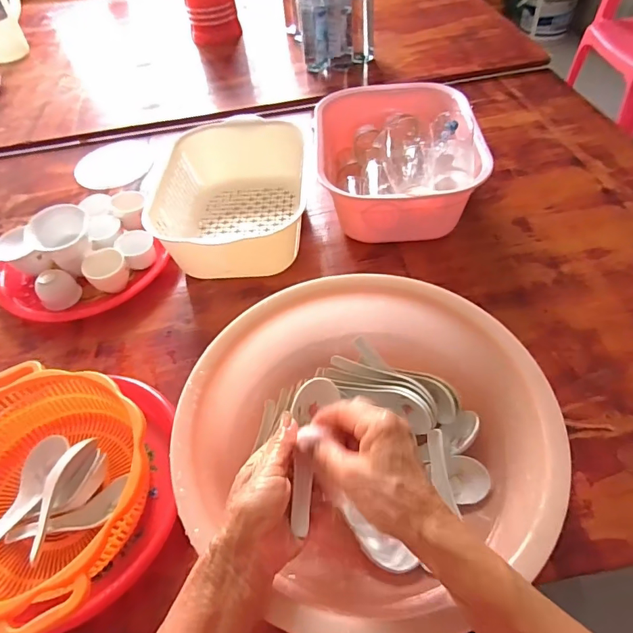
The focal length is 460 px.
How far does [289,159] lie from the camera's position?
754 millimetres

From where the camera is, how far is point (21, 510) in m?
0.450

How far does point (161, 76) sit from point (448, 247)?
2.966ft

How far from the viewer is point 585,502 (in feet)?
1.445

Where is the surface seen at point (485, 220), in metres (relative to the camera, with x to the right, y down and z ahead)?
(0.260, -0.148, 0.701)

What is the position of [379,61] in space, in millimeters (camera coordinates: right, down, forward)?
(146, -586, 1051)

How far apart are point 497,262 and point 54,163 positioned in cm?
84.0

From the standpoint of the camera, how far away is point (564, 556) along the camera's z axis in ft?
1.365

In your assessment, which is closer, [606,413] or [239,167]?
[606,413]

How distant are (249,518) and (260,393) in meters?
0.201

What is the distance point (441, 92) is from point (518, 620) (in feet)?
2.240

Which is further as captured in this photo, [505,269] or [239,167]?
[239,167]

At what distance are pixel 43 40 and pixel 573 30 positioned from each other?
2136 mm

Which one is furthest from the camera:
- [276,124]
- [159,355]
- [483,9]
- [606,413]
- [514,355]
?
[483,9]

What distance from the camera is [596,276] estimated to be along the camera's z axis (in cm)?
60.1

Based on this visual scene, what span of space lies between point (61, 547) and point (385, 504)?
0.353 metres

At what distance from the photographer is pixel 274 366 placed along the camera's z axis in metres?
0.517

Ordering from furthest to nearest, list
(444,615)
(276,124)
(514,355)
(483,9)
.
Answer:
(483,9) → (276,124) → (514,355) → (444,615)

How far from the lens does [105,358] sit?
59.4 centimetres

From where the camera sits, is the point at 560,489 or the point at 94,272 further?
the point at 94,272

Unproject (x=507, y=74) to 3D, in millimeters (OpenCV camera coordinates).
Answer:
(413, -524, 987)

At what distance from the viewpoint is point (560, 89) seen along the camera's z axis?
91.9 centimetres

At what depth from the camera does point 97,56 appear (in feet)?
3.939
